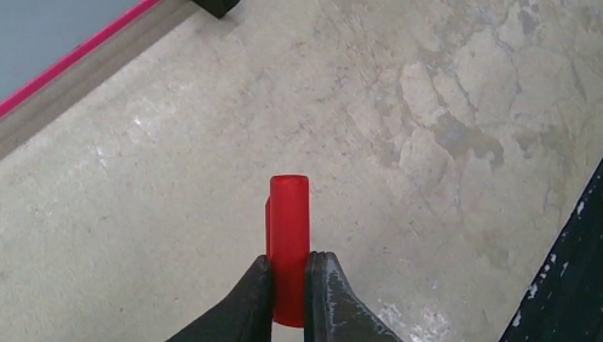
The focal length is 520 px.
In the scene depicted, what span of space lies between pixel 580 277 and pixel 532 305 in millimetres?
39

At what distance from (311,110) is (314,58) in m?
0.035

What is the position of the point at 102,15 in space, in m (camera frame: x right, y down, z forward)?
(-0.090, -0.071, 0.241)

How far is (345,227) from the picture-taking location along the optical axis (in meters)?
0.259

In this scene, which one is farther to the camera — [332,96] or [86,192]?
[332,96]

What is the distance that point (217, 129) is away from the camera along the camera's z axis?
10.34 inches

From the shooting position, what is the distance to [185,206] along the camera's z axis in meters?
0.242

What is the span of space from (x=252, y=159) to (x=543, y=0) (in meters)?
0.265

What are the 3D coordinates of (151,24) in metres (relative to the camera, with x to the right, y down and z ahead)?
(-0.078, -0.077, 0.278)

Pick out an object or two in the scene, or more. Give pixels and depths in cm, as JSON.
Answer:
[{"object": "red cap", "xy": [288, 233], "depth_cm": 14.1}]

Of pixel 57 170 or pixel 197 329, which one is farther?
pixel 57 170

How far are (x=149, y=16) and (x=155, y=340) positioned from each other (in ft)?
0.543

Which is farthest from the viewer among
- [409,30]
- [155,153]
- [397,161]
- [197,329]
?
[409,30]

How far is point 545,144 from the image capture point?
1.044ft

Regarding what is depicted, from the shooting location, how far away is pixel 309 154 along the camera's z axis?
270 millimetres

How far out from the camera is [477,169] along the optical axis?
0.296 metres

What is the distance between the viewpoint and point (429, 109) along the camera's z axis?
0.305m

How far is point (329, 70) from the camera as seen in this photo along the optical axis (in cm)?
29.7
